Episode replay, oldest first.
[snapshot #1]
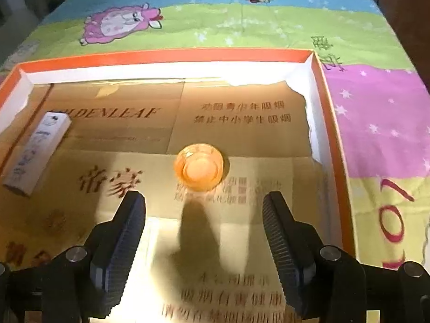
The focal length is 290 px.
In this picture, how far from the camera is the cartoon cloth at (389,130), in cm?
20.3 cm
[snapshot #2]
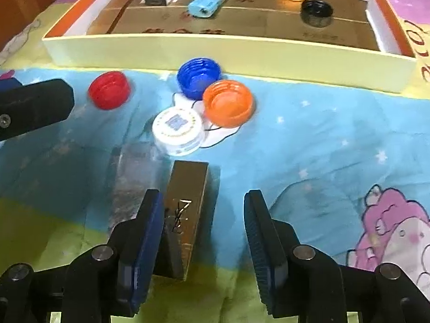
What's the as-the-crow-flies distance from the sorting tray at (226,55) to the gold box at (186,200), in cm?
10.5 cm
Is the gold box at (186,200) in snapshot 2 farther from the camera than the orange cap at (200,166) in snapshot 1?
no
